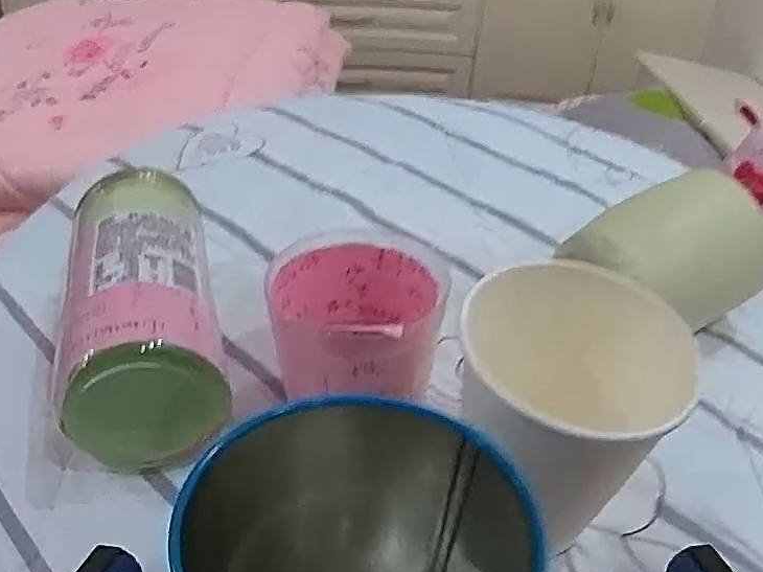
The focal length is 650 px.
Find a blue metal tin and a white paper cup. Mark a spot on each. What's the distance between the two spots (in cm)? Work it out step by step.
Blue metal tin: at (359, 555), depth: about 16.1 cm
White paper cup: at (579, 375), depth: about 22.2 cm
Offset in the image plane: about 8.7 cm
Depth offset = 22.2 - 16.1 = 6.1 cm
Straight-line distance = sqrt(offset in the image plane^2 + depth offset^2) = sqrt(8.7^2 + 6.1^2) = 10.6 cm
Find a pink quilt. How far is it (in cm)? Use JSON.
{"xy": [62, 83], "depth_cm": 93.6}
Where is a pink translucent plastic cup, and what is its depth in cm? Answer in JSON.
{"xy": [352, 300], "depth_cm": 26.1}
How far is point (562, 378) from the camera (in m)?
0.226
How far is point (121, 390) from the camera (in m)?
0.205
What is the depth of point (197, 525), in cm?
11.1
